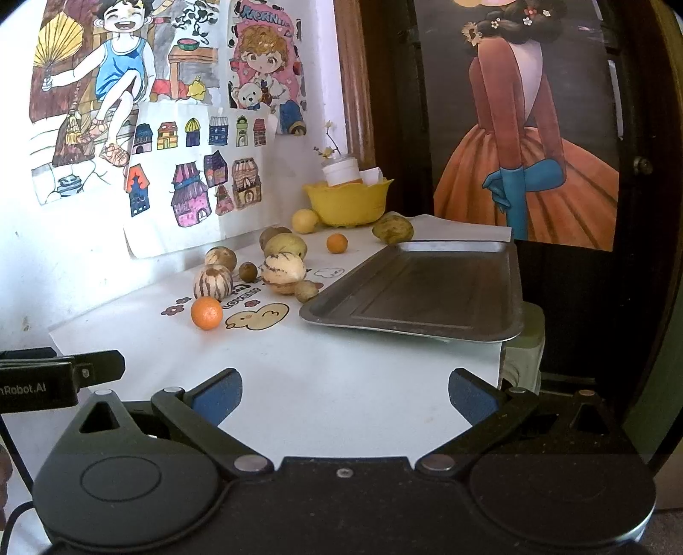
### What's the real length of the yellow bowl at (347, 205), longest dimension, in metres? Answer in a sentence.
From one end to the other, the yellow bowl at (347, 205) is roughly 0.167 m.

### Where along the depth axis is the metal tray at (444, 290), counting from the camera, in metres? Answer in a sentence.
The image puts the metal tray at (444, 290) at a depth of 0.355 m.

### Determine the distance from the metal tray at (444, 290) to the yellow bowl at (347, 205). Answer in metres. Answer in a sentence.
Going straight from the metal tray at (444, 290) to the yellow bowl at (347, 205) covers 0.380 m.

